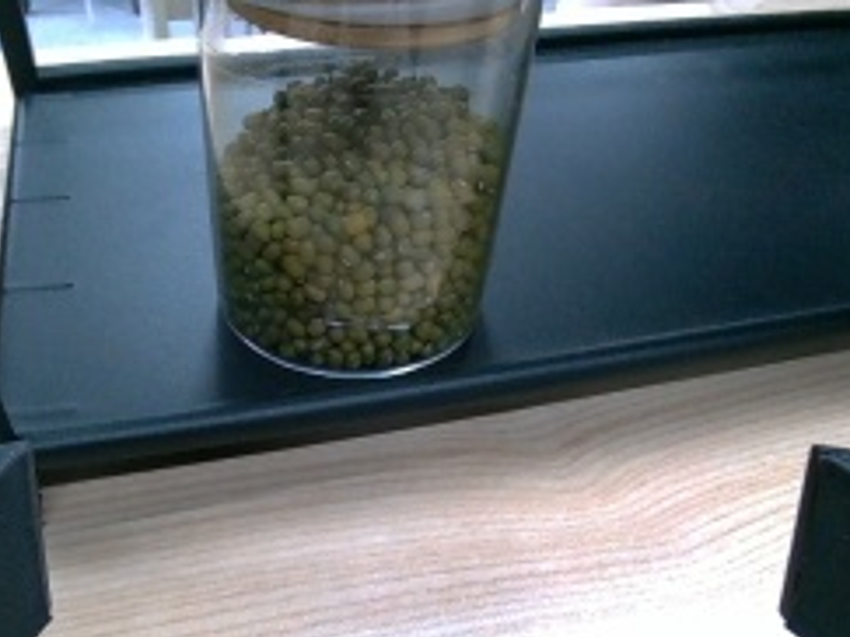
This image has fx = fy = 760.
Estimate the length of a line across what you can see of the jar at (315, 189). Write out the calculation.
True size ≈ 5.9 cm
Endpoints: (211, 189), (501, 189)
Size in pixels = 501 - 211 = 290 px
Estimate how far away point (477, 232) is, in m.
0.156
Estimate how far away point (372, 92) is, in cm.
12.9
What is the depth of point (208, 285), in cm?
18.9
